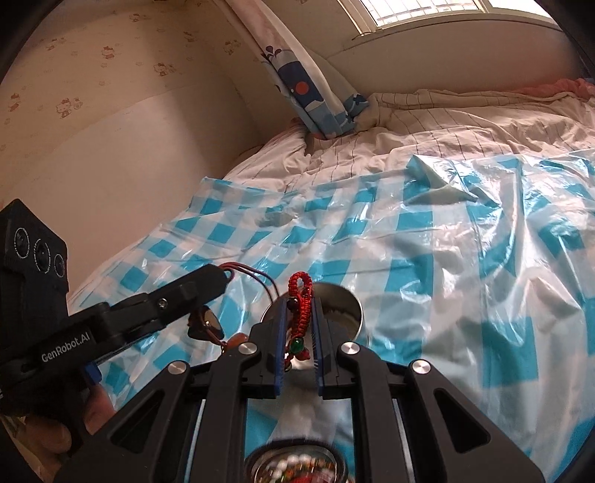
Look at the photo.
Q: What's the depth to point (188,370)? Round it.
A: 6 cm
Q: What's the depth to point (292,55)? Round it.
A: 67 cm
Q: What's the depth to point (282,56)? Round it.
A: 67 cm
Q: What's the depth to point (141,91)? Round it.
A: 66 cm
